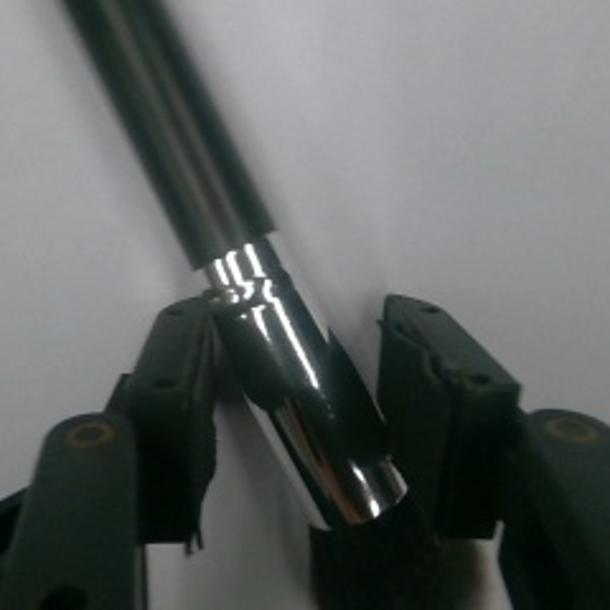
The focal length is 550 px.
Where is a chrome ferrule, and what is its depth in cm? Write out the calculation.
Pixel: (313, 405)
Endpoints: (231, 250), (370, 516)
Size in pixels = √((370 - 231)² + (516 - 250)²) = 300 px
Real size ≈ 4.8 cm
Depth = focal length × real size / size in pixels = 550 × 4.8 / 300 = 8.8 cm
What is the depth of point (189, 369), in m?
0.07
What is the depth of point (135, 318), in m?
0.11
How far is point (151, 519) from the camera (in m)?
0.07
